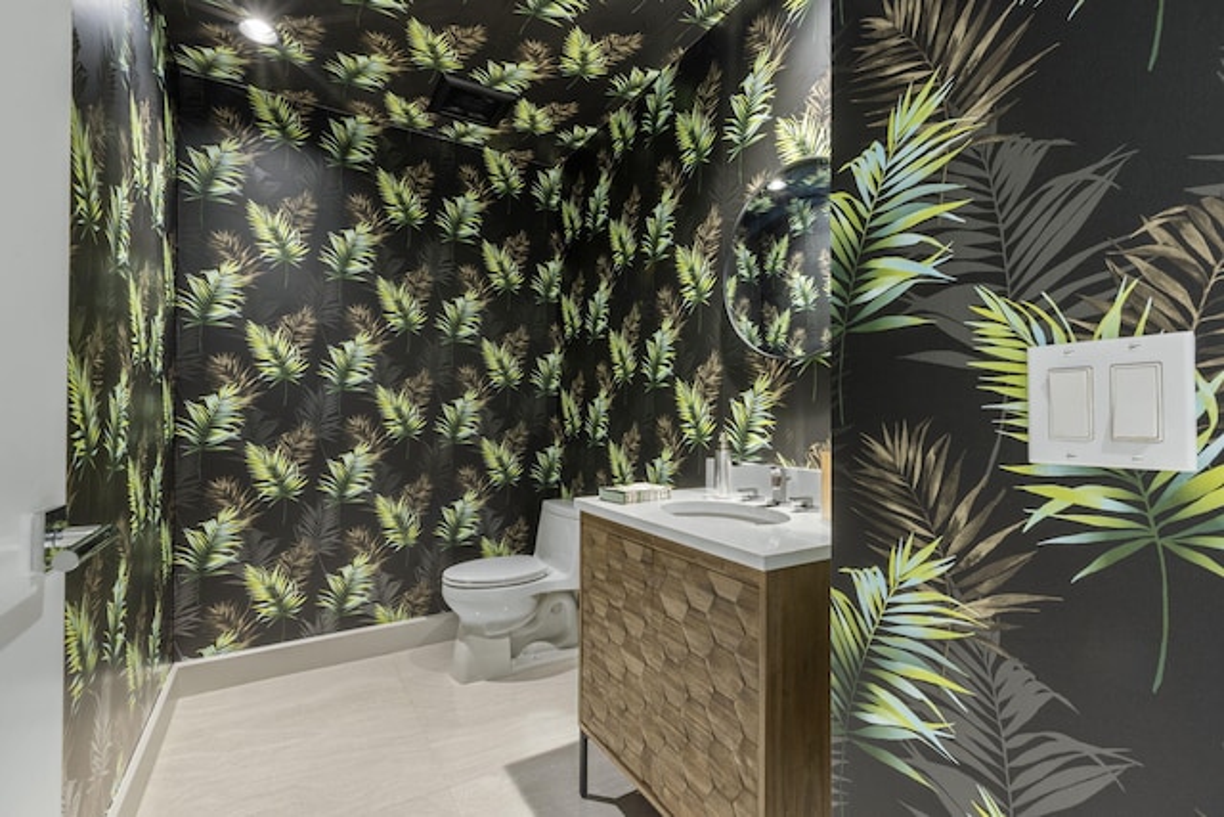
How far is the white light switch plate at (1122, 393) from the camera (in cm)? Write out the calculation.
Opposite edges: (1027, 401), (1197, 401)
Physical size: about 15.1 cm
Size in the image = 1197 - 1027 = 170 px
Focal length: about 570 px
Depth = focal length * physical size / size in the image = 570 * 15.1 / 170 = 50.6 cm
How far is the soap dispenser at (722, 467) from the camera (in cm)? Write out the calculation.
Opposite edges: (722, 432), (724, 495)
Physical size: about 21.3 cm
Size in the image = sqrt((724 - 722)^2 + (495 - 432)^2) = 63 px
Depth = focal length * physical size / size in the image = 570 * 21.3 / 63 = 192.7 cm
